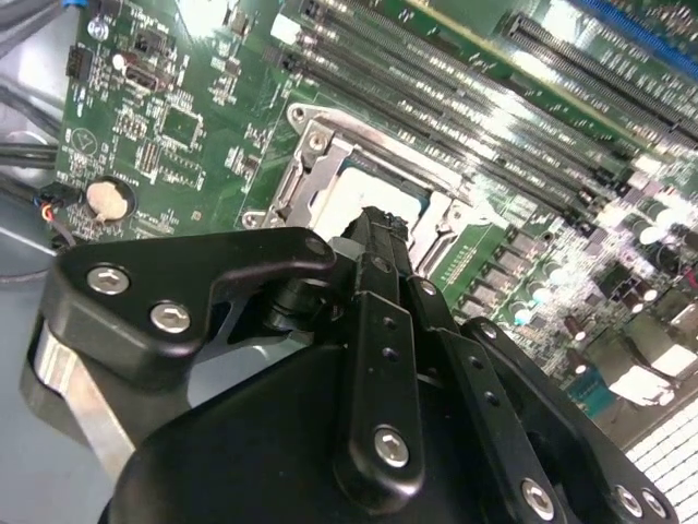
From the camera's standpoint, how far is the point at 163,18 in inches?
6.80

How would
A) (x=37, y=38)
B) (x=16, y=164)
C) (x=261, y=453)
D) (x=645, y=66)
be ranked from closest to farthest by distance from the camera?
(x=261, y=453), (x=645, y=66), (x=37, y=38), (x=16, y=164)

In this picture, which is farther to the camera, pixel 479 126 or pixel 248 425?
pixel 479 126

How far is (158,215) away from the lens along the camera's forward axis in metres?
0.214

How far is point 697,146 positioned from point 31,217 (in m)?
0.314

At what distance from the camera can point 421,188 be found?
191 mm

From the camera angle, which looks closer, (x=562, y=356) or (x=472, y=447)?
(x=472, y=447)

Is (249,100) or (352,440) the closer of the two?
(352,440)

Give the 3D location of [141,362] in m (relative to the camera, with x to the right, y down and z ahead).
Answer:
(-0.031, 0.016, 0.065)

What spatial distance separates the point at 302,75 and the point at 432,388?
0.137m

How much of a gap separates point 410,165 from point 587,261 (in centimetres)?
9.8

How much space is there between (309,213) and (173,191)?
6.8 centimetres

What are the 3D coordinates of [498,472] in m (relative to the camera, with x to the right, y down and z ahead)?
(0.023, 0.033, 0.066)

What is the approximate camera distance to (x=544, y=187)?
0.188m

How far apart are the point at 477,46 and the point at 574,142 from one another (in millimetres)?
57

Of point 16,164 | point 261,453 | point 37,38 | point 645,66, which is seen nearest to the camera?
point 261,453

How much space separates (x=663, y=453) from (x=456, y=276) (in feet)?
0.397

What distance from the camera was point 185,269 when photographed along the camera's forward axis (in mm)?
81

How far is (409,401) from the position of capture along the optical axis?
73 millimetres

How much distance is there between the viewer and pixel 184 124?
19.2 cm

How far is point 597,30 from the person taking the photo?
0.527ft

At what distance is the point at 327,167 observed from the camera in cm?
18.8

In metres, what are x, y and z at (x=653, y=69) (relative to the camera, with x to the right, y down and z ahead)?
(0.118, -0.073, 0.165)
